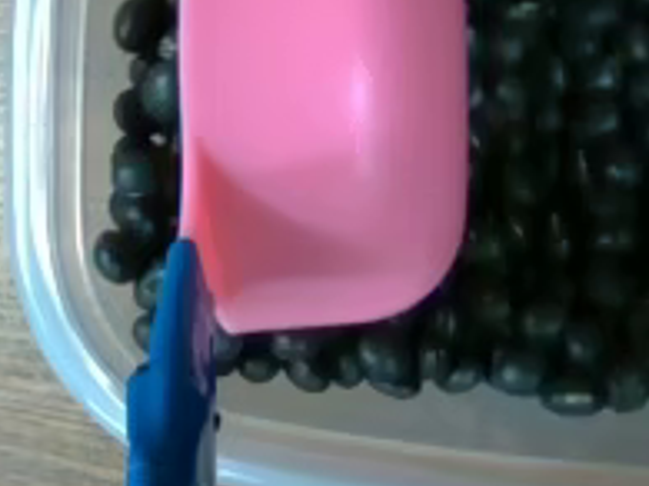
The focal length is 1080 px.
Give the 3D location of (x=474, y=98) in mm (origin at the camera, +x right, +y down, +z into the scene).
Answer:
(26, -26, 199)

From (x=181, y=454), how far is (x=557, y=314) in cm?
10.6

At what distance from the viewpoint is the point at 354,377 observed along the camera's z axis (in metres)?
0.185

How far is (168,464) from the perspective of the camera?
0.283ft

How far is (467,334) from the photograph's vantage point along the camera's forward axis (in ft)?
0.607

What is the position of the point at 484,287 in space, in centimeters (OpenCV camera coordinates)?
(2.6, 0.8, 18.7)

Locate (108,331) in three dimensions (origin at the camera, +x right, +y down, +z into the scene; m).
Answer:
(-0.035, 0.014, 0.168)

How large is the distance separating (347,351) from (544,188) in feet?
0.149

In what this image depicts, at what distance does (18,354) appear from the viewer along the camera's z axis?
0.822 ft

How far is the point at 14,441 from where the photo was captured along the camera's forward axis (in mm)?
251

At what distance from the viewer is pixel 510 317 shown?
0.186 m

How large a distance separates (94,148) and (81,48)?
1.6cm

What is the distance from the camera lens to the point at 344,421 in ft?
0.575

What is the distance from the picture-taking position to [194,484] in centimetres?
8.7

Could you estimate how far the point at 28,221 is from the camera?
168 millimetres
